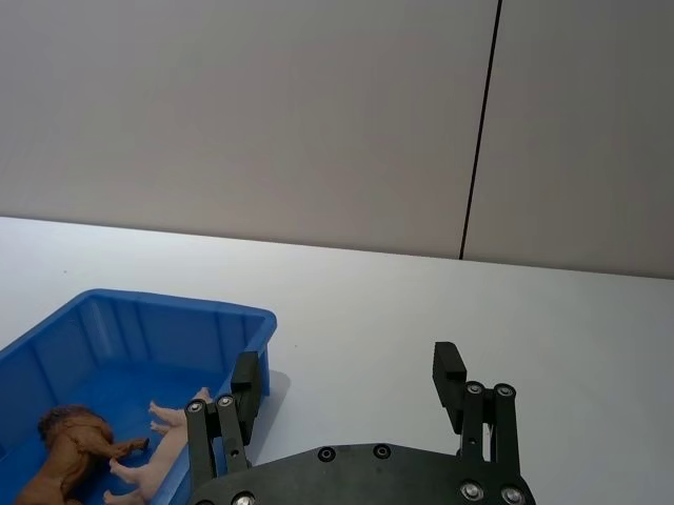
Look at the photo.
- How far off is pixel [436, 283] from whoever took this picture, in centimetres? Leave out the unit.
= 50.7
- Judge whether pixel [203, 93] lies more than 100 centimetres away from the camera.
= No.
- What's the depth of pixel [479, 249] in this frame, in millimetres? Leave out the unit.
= 560
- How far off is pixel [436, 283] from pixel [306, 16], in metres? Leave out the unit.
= 0.346
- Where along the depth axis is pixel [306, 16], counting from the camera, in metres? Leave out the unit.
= 0.467
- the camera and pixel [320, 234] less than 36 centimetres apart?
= No.
